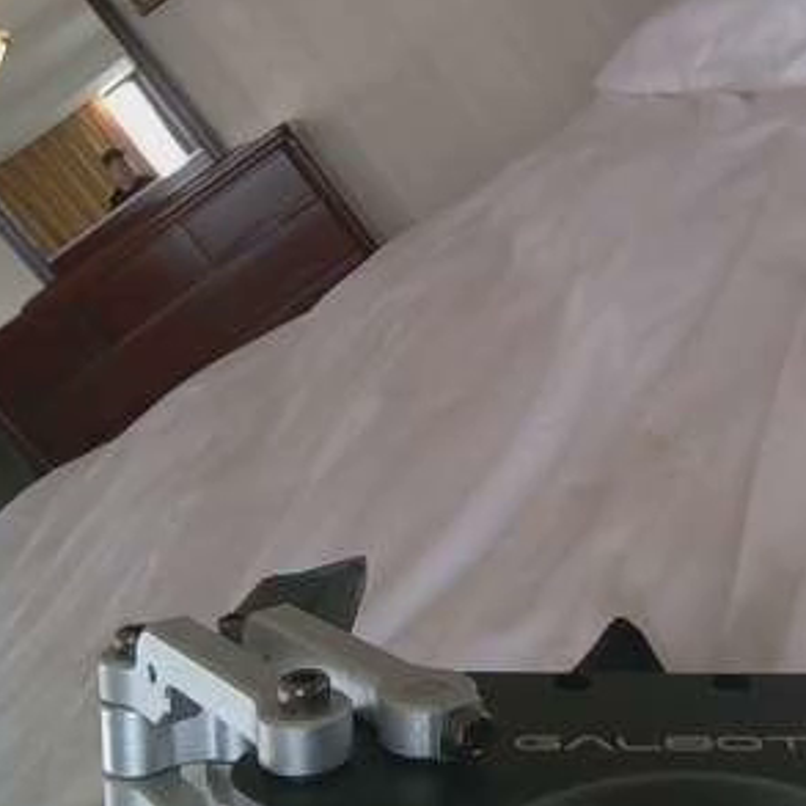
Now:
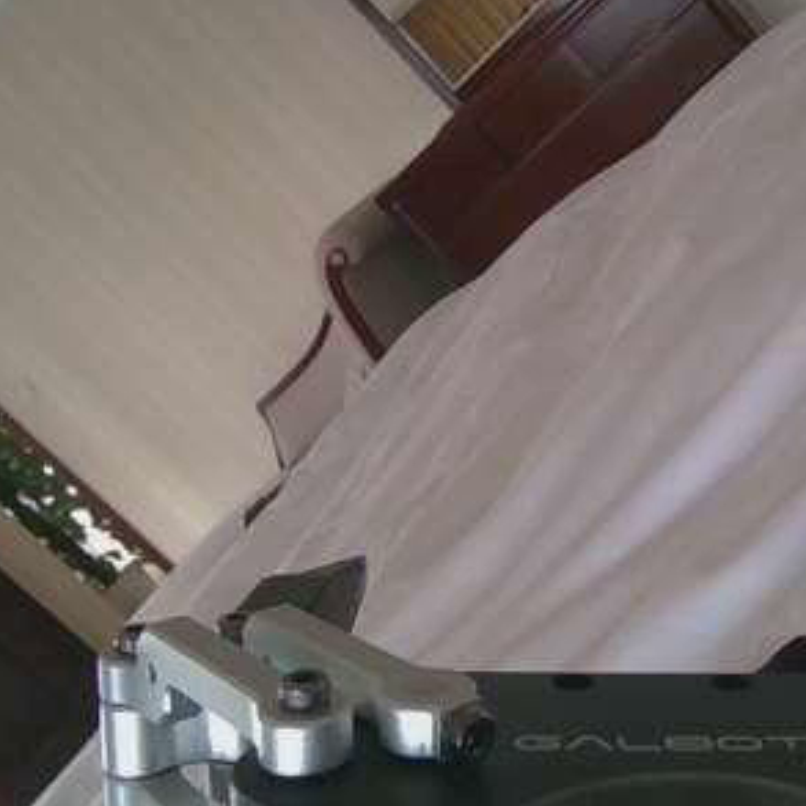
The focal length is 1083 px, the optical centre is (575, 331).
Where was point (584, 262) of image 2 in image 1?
[251, 423]
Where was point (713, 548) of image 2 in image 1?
[487, 613]
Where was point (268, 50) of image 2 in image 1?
out of view
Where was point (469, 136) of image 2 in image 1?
[66, 309]
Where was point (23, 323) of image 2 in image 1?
out of view
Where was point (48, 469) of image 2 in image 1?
out of view
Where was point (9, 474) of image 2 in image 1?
out of view
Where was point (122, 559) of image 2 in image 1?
out of view
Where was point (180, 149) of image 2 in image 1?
out of view
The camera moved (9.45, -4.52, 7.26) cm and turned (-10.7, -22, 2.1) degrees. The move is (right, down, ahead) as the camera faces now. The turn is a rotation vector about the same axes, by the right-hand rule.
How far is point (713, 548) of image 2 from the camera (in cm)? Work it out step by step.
Same point in image 1: (487, 613)
Lens distortion: small
Corrected for the turn = (487, 613) rotated by (10.7, 22, -2.1) degrees = (918, 405)
Shift in x = 918 - 713 = 205 px
Pixels from centre = 918 - 575 = 343 px
Depth = (focal length * move right - pixels from centre * move ahead) / shift = (1083 * 9.45 - 343 * 7.26) / 205 = (10234.35 - 2490.18) / 205 = 7744.17 / 205 = 37.8 cm
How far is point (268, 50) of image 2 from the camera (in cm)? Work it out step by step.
Same point in image 1: out of view, so can't triangulate
Estimated depth: about 366.3 cm
